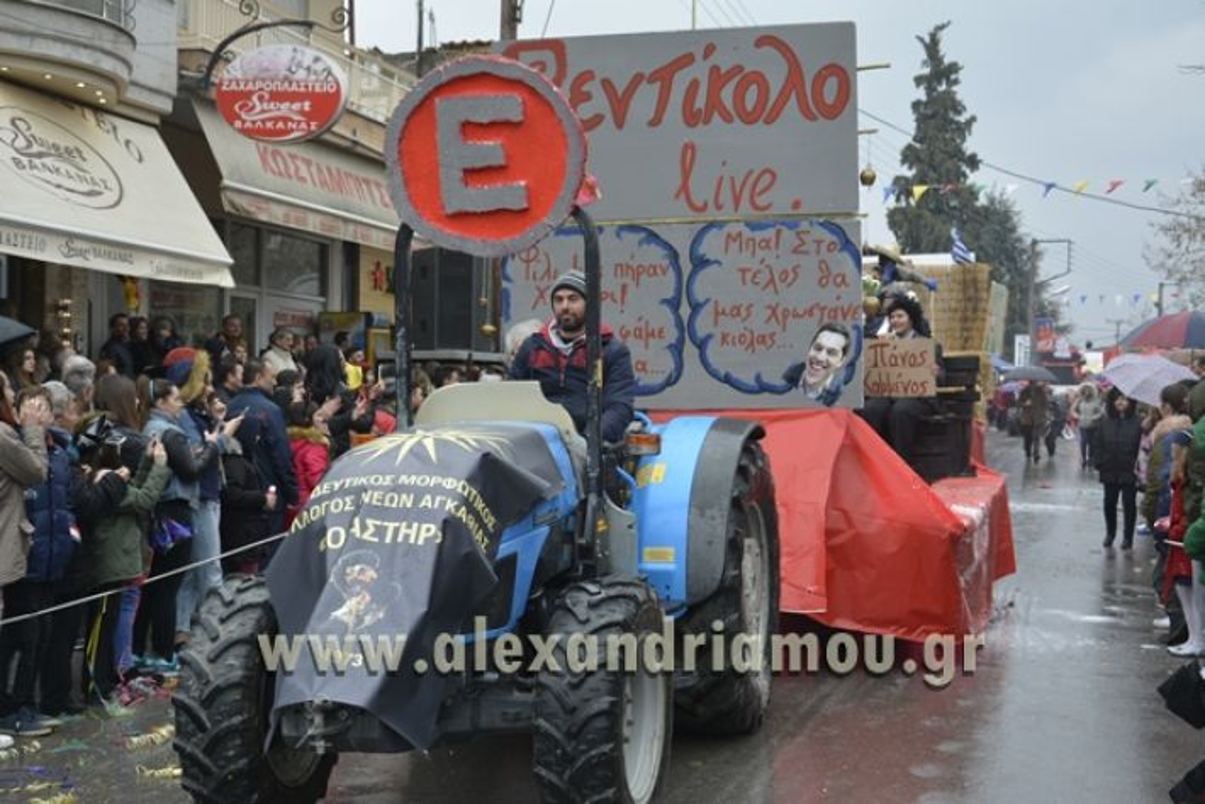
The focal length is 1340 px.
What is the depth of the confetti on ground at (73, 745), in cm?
614.8
